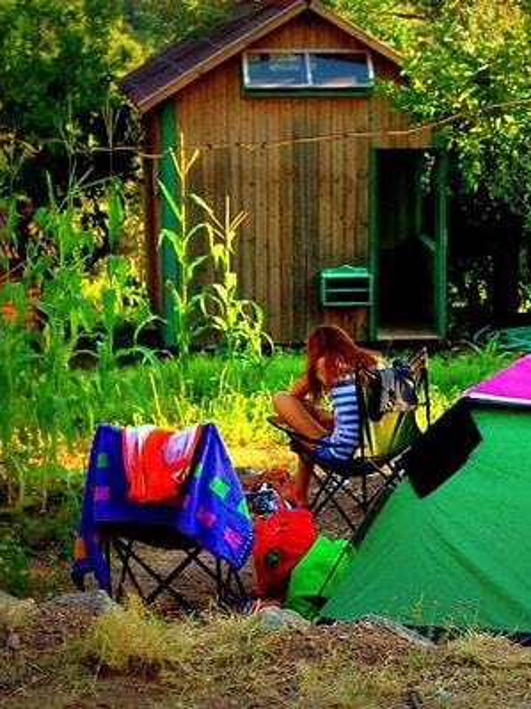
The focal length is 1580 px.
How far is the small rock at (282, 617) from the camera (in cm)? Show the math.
Edge pixels: (256, 621), (309, 621)
Real size ≈ 19.7 cm
Apparent size = 309 - 256 = 53 px
Depth = focal length × real size / apparent size = 1580 × 19.7 / 53 = 587.3 cm
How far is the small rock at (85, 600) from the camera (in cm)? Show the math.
Edge pixels: (48, 601), (114, 602)
Real size ≈ 26.5 cm
Apparent size = √((114 - 48)² + (602 - 601)²) = 66 px
Depth = focal length × real size / apparent size = 1580 × 26.5 / 66 = 634.4 cm
